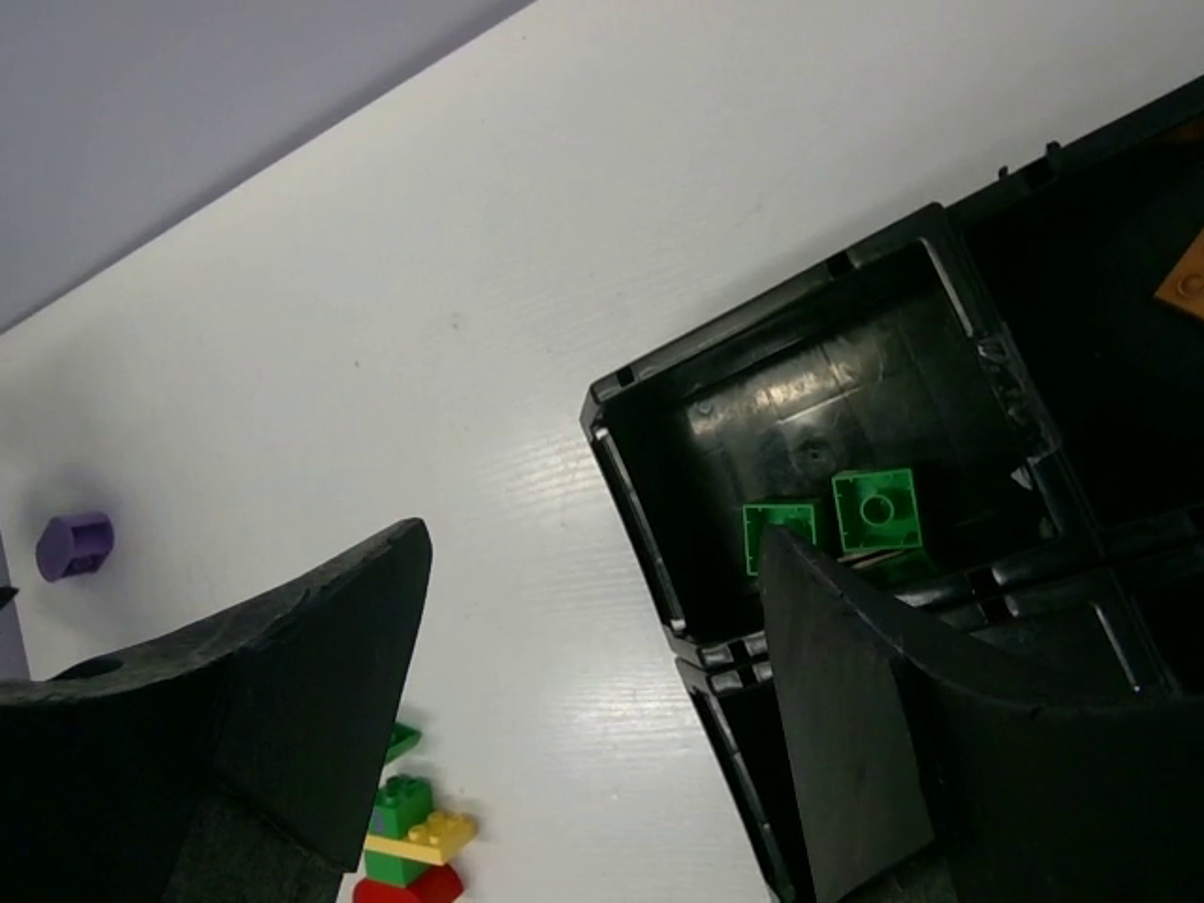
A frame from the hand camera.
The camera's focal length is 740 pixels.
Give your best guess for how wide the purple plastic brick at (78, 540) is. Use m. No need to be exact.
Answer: 0.06 m
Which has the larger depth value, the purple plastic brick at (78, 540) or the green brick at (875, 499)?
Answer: the purple plastic brick
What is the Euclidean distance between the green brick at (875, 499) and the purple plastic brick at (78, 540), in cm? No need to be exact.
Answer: 60 cm
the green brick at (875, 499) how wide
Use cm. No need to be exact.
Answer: 3 cm
